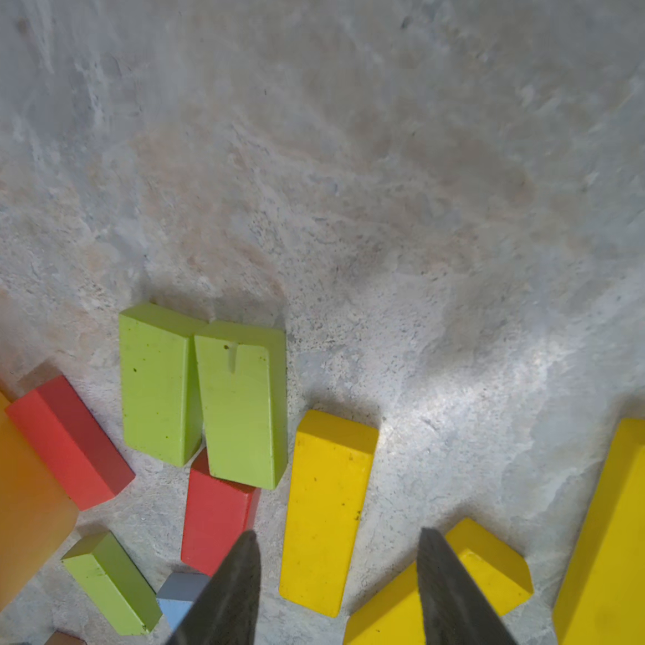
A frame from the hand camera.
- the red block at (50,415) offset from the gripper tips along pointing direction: 0.073 m
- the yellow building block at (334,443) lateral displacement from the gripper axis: left: 0.004 m
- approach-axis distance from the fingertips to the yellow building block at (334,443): 0.041 m
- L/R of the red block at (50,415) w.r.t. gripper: left
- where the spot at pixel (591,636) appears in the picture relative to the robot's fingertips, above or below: below
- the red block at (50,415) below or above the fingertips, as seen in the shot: above
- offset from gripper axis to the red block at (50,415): left: 0.136 m and down: 0.023 m
